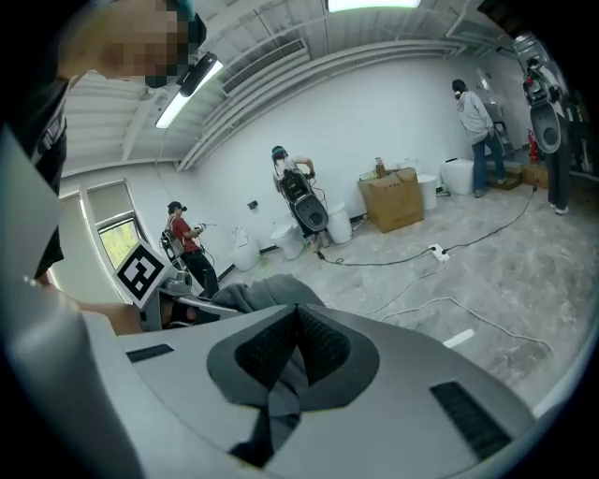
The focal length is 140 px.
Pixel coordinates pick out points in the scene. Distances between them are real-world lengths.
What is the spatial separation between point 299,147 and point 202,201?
2339 mm

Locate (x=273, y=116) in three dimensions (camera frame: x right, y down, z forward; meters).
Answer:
(-0.450, -2.044, 1.952)

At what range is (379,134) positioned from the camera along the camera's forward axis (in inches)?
68.18

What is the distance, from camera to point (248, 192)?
2581 mm

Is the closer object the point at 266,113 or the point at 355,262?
the point at 355,262

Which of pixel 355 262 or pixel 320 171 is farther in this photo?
pixel 320 171

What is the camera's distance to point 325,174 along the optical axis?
216.9cm

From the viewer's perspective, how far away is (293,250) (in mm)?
2083

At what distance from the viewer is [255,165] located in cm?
235.2

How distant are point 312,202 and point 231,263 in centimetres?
225.6

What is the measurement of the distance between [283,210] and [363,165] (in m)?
1.58

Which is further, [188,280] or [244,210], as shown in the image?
[244,210]

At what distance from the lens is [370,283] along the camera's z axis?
1004mm

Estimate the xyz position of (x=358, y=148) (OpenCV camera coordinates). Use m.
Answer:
(0.908, -1.376, 1.895)

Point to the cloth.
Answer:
(266, 292)

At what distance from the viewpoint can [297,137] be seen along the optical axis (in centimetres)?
203.1

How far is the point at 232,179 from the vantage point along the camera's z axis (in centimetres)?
254.4

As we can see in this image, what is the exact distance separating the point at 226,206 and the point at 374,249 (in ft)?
9.45
